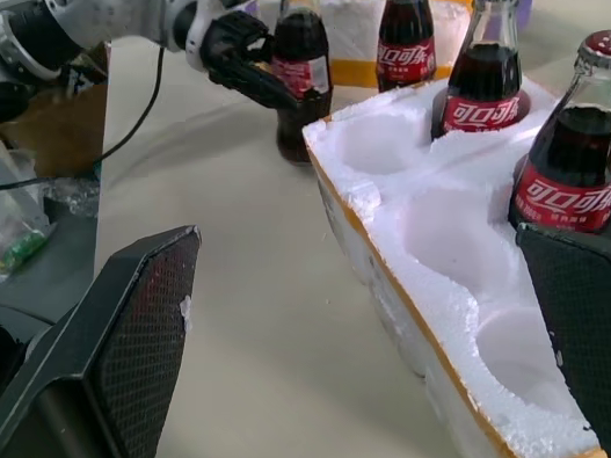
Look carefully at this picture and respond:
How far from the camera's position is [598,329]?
2.94 inches

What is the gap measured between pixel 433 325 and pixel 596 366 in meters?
0.149

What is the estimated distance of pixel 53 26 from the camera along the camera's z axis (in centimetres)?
40.3

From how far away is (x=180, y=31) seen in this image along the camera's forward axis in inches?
16.20

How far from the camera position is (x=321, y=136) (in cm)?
33.4

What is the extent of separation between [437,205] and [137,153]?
1.226 feet

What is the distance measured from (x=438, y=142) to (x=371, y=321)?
137 millimetres

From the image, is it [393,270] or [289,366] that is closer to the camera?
[393,270]

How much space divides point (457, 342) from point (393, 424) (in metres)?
0.107

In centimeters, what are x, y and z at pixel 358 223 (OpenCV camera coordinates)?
(3.2, -0.4, 27.6)

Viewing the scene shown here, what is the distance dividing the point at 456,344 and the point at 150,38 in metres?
0.389

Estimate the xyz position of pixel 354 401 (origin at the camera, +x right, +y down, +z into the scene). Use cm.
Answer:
(3.2, 11.3, 30.5)

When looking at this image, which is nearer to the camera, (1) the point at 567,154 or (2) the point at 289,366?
(1) the point at 567,154

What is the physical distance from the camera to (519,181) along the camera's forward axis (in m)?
0.275

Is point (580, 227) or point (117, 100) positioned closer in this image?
point (580, 227)

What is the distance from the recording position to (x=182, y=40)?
1.360ft

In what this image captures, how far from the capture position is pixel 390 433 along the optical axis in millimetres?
289

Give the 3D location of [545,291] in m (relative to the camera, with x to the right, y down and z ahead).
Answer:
(0.048, 0.012, 0.092)

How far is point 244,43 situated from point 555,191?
11.08 inches

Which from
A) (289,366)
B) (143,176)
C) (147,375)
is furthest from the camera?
(143,176)

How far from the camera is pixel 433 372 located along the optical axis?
0.804ft

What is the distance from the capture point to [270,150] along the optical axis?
49.5cm

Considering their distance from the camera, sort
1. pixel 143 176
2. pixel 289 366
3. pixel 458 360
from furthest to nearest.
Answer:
pixel 143 176, pixel 289 366, pixel 458 360
